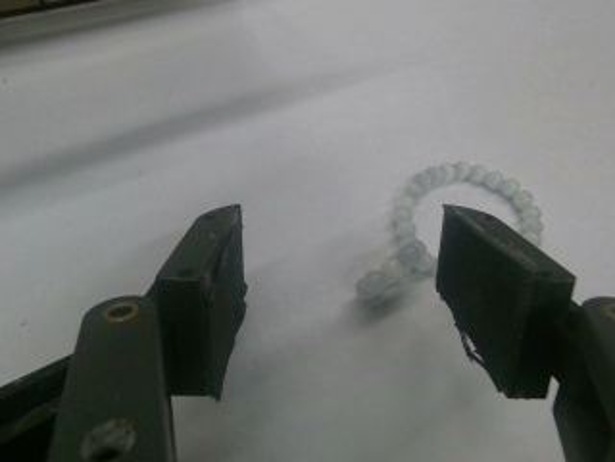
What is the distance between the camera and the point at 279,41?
180 millimetres

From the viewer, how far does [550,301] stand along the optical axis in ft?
0.224

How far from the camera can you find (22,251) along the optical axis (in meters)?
0.112

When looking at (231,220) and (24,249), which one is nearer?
(231,220)

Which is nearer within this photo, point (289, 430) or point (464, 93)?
point (289, 430)

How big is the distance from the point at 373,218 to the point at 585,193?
83mm

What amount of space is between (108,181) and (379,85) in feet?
0.363

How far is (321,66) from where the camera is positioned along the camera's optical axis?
174mm

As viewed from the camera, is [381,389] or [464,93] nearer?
[381,389]

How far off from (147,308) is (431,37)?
0.622 ft

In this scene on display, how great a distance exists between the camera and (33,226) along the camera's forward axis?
116 mm

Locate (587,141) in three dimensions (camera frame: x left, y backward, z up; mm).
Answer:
(-113, -170, 36)

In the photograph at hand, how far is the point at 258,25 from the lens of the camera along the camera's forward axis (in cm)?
18.4

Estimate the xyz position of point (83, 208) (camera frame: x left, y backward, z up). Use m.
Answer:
(0.066, -0.122, 0.007)

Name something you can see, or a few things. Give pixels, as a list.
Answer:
- pale bead bracelet (406, 216)

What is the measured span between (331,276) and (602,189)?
0.367 ft

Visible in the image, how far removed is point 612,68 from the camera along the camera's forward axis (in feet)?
0.672

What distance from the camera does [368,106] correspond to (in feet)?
0.538
